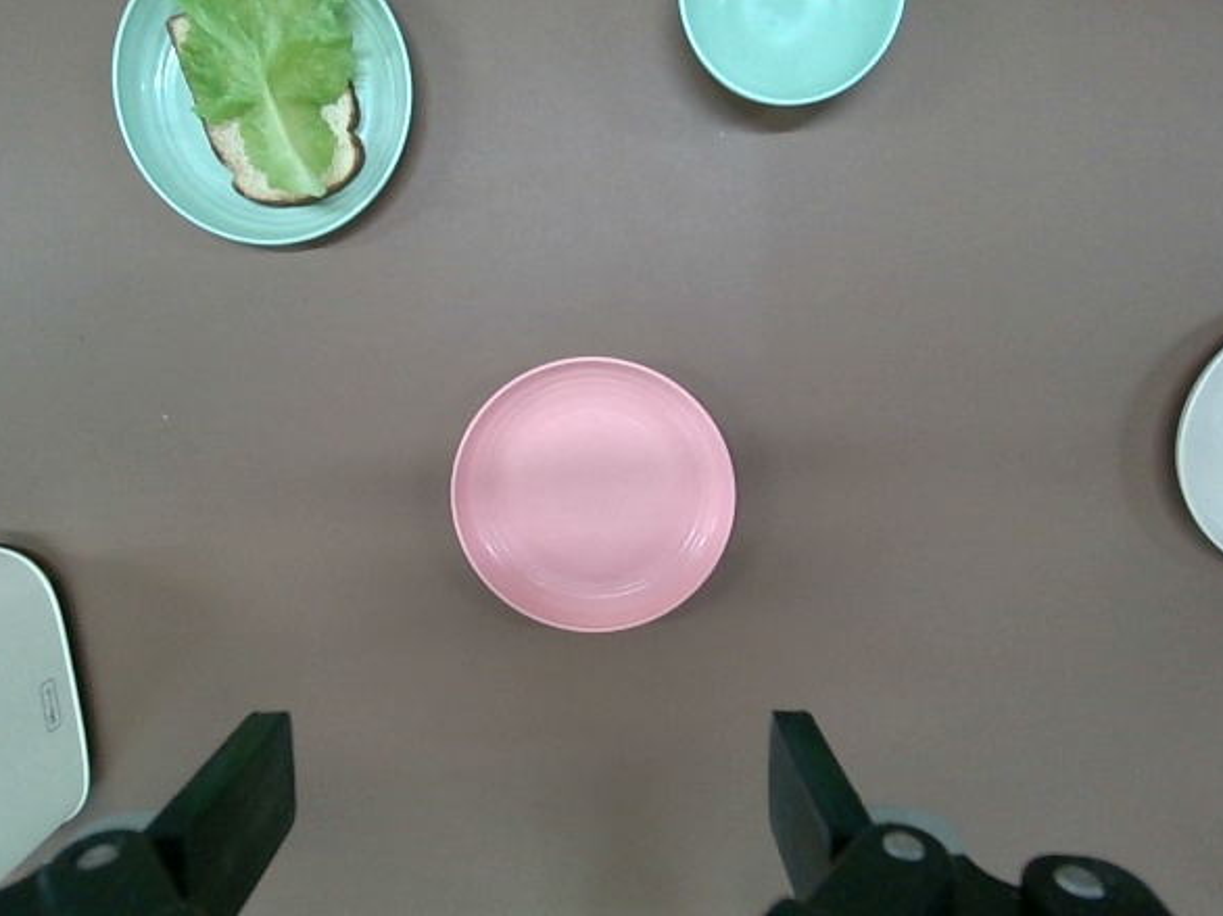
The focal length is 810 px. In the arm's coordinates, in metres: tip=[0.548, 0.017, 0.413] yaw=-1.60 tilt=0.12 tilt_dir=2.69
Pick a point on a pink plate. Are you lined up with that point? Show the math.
Pink plate: at (593, 493)
Going straight down, the gripper lands at: (598, 396)
Gap right in the image: about -0.006 m
Gap up in the image: about -0.070 m
Image right, in the arm's axes = (cos(yaw), sin(yaw)) = (cos(-1.60), sin(-1.60)) = (-0.029, -1.000)
Image up, in the arm's axes = (-sin(yaw), cos(yaw)) = (1.000, -0.029)
Move = gap right * image right + gap up * image up = -0.006 * (-0.029, -1.000) + (-0.070) * (1.000, -0.029) = (-0.070, 0.008) m
Target = tip + move = (0.548, 0.017) + (-0.070, 0.008) = (0.478, 0.025) m
Length of the move = sqrt((-0.070)^2 + 0.008^2) = 0.070 m
Lined up (within 0.02 m)? 0.070 >= 0.02, so no
